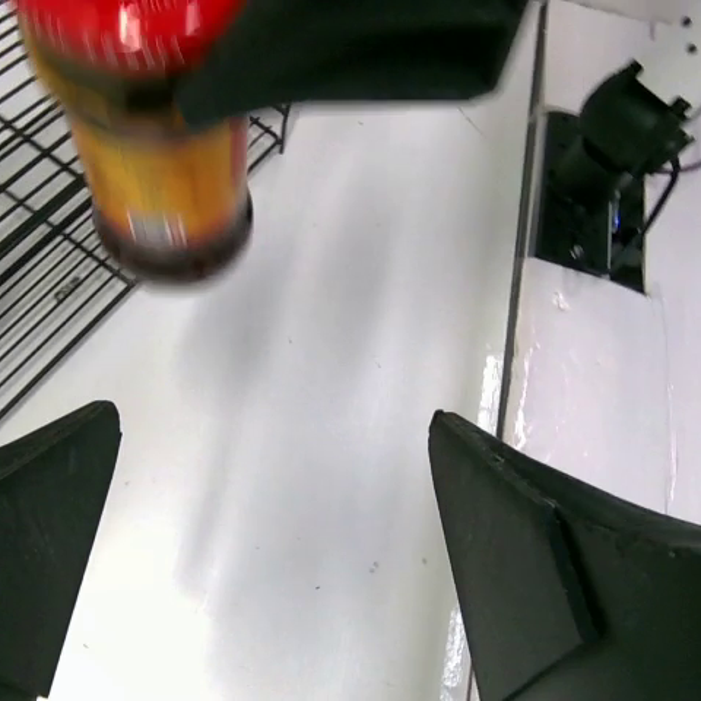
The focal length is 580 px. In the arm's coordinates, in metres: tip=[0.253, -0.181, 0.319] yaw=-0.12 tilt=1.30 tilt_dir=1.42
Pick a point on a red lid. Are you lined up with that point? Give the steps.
Red lid: pixel (123, 35)
Where the gripper would land, going straight down: (244, 542)
Error right in the image ≈ -0.038 m
Error up in the image ≈ 0.072 m
Image right, in the arm's axes = (cos(yaw), sin(yaw)) = (cos(-0.12), sin(-0.12)) = (0.993, -0.120)
Image up, in the arm's axes = (-sin(yaw), cos(yaw)) = (0.120, 0.993)
Move = error right × image right + error up × image up = -0.038 × (0.993, -0.120) + 0.072 × (0.120, 0.993) = (-0.029, 0.076) m
Goal = tip + move = (0.253, -0.181) + (-0.029, 0.076) = (0.224, -0.105) m
Length of the move = √((-0.029)² + 0.076²) = 0.081 m
Lined up (within 0.02 m)? 0.081 ≥ 0.02, so no
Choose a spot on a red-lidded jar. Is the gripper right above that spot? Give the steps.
Red-lidded jar: pixel (168, 181)
Where the gripper would land, going straight down: (244, 542)
Error right in the image ≈ -0.033 m
Error up in the image ≈ 0.073 m
Image right, in the arm's axes = (cos(yaw), sin(yaw)) = (cos(-0.12), sin(-0.12)) = (0.993, -0.120)
Image up, in the arm's axes = (-sin(yaw), cos(yaw)) = (0.120, 0.993)
Move = error right × image right + error up × image up = -0.033 × (0.993, -0.120) + 0.073 × (0.120, 0.993) = (-0.024, 0.076) m
Goal = tip + move = (0.253, -0.181) + (-0.024, 0.076) = (0.229, -0.105) m
Length of the move = √((-0.024)² + 0.076²) = 0.080 m
Lined up (within 0.02 m)? 0.080 ≥ 0.02, so no
